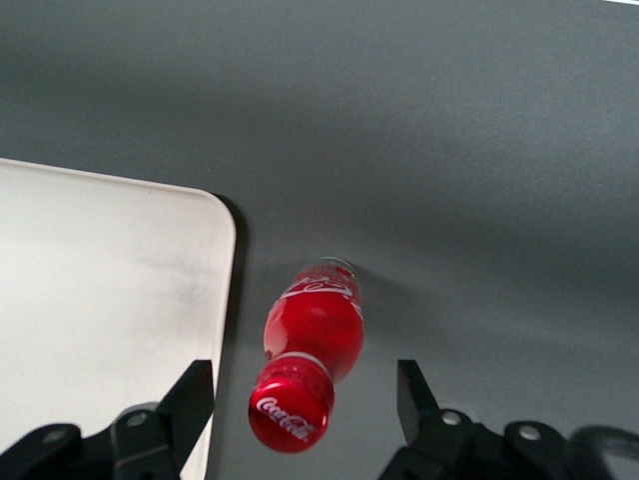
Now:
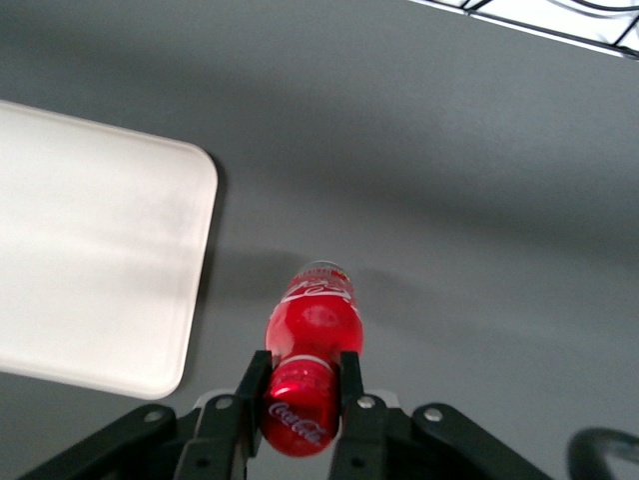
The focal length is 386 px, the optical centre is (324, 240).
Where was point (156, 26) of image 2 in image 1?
[151, 49]
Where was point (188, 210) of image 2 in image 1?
[202, 269]
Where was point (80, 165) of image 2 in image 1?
[73, 223]
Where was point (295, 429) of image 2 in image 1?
moved
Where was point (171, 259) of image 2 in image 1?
[185, 330]
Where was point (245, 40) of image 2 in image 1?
[259, 54]
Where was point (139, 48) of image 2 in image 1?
[133, 77]
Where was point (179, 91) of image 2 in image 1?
[183, 124]
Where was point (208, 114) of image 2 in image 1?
[219, 149]
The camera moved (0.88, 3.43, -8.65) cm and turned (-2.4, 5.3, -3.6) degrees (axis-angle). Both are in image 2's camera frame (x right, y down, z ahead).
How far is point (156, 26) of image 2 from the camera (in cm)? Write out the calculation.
Same point in image 1: (151, 49)
Lens distortion: small
Without the rotation = (151, 49) rotated by (2.4, -5.3, 3.6) degrees = (115, 6)
Shift in x = 115 − 156 = -41 px
Pixels from centre = 115 − 324 = -209 px
Depth = (focal length × move right − pixels from centre × move ahead) ÷ shift = (386 × 0.88 − (-209) × (-8.65)) ÷ (-41) = (339.68 − 1807.85) ÷ (-41) = -1468.17 ÷ (-41) = 35.8 cm
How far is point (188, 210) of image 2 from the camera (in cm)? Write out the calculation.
Same point in image 1: (202, 269)
Lens distortion: small
Without the rotation = (202, 269) rotated by (2.4, -5.3, 3.6) degrees = (161, 244)
Shift in y = 244 − 210 = 34 px
Pixels from centre = 244 − 240 = 4 px
Depth = (focal length × move down − pixels from centre × move ahead) ÷ shift = (386 × 3.43 − 4 × (-8.65)) ÷ 34 = (1323.98 − (-34.6)) ÷ 34 = 1358.58 ÷ 34 = 40.0 cm
